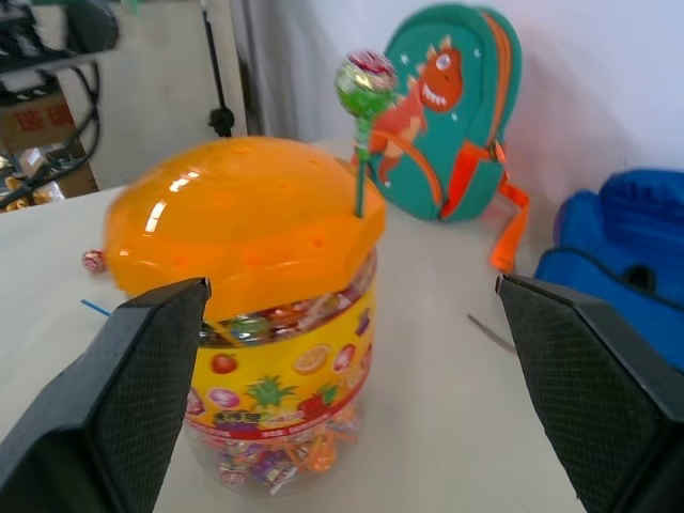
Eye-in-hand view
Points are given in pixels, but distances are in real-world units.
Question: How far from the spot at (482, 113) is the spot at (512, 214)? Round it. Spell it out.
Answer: six inches

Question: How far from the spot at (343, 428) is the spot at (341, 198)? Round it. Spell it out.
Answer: seven inches

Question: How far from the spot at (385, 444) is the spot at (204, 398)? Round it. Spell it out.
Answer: six inches

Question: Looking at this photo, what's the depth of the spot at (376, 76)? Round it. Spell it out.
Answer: seven inches

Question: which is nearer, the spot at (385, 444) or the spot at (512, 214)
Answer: the spot at (385, 444)

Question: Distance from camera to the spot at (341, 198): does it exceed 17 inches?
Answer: nope

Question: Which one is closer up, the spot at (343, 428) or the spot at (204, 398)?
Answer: the spot at (204, 398)

